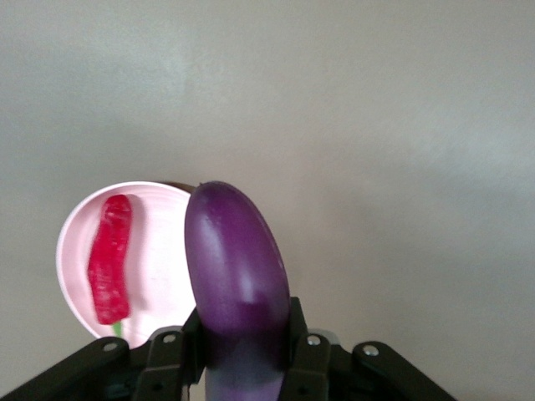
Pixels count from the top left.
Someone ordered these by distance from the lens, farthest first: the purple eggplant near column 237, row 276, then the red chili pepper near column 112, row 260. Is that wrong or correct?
Wrong
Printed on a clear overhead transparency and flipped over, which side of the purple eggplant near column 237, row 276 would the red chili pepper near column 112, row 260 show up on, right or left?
Right
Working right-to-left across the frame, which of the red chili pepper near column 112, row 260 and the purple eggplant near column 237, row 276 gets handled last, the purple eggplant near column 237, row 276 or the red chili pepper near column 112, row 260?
The red chili pepper
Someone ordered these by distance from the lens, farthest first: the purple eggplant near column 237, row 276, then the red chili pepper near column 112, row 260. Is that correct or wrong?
Wrong
